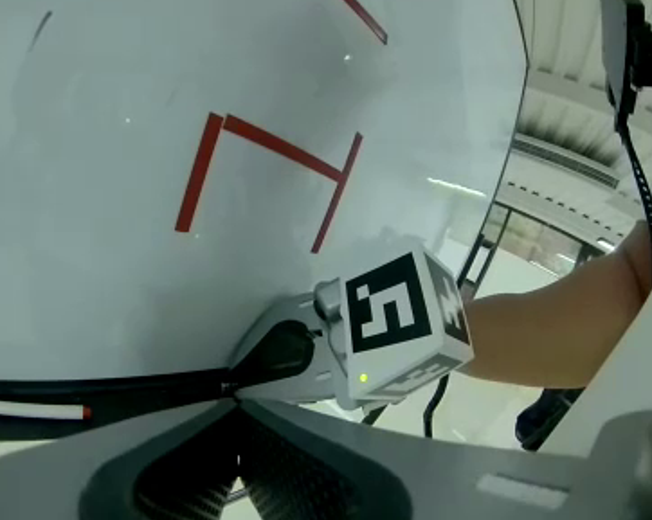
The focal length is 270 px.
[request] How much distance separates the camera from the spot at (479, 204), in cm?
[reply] 68.1cm
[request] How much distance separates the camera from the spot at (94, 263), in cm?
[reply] 12.5cm
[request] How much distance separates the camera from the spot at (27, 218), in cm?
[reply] 8.7cm
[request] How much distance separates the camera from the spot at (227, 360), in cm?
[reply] 25.0cm
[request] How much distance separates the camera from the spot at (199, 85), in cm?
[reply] 13.6cm
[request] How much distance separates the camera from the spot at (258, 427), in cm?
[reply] 8.3cm
